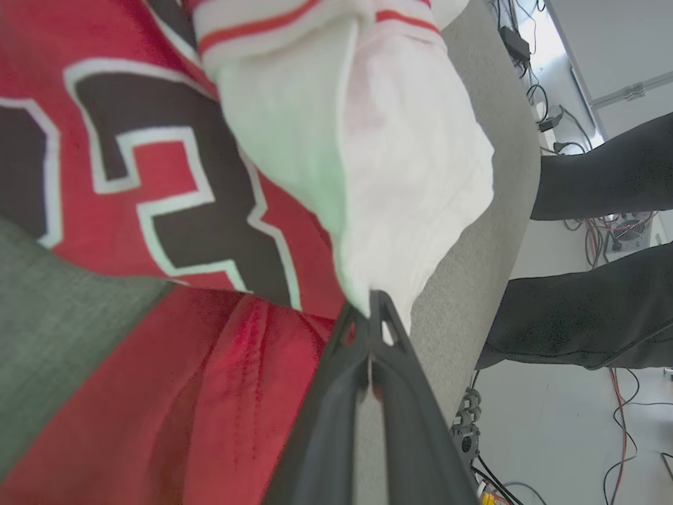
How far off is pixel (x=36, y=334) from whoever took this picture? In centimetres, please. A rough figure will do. 10 cm
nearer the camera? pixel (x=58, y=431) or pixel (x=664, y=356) Pixel (x=58, y=431)
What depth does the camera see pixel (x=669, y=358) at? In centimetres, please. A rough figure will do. 39 cm
